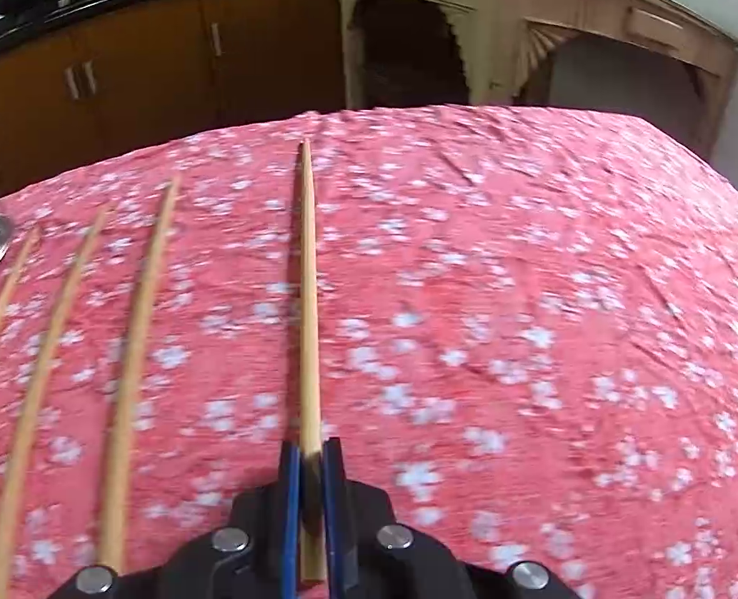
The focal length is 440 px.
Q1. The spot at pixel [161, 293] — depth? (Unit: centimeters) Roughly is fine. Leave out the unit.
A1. 18

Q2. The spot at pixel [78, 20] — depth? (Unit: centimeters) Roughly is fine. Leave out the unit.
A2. 83

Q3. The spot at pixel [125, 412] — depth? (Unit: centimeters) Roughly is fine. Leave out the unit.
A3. 13

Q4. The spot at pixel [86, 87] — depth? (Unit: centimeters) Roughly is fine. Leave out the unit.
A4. 97

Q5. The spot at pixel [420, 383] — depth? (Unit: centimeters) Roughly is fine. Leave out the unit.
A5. 15

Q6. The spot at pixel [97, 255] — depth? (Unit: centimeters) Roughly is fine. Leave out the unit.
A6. 20

